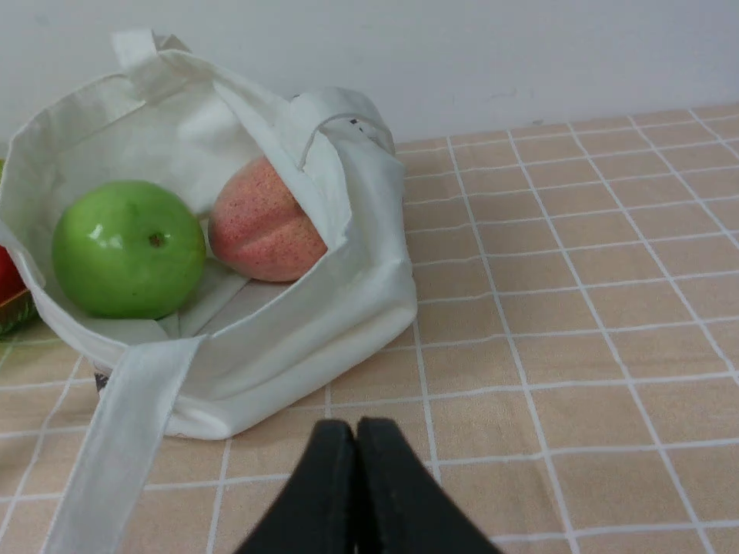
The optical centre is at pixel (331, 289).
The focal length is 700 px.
> so where's the glossy green apple relative to the camera? x, y, z please, in m, axes x right, y down, z forward.
(-0.106, -0.029, 0.362)
